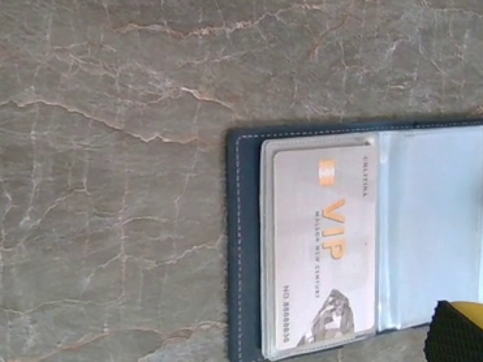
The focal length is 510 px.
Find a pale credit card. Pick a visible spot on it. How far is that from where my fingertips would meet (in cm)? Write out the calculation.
Where the fingertips would meet: pixel (177, 325), depth ≈ 9.4 cm
Pale credit card: pixel (320, 248), depth ≈ 22.4 cm
Forward = object depth − fingertip depth = 22.4 − 9.4 = 13.0 cm
Right of the fingertips ≈ 6.5 cm
Down from the fingertips ≈ 1.5 cm
Total distance = √(forward² + right² + down²) = √(13.0² + 6.5² + 1.5²) = 14.6 cm
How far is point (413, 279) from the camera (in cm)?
24.5
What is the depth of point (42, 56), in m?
0.19
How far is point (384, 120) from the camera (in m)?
0.24
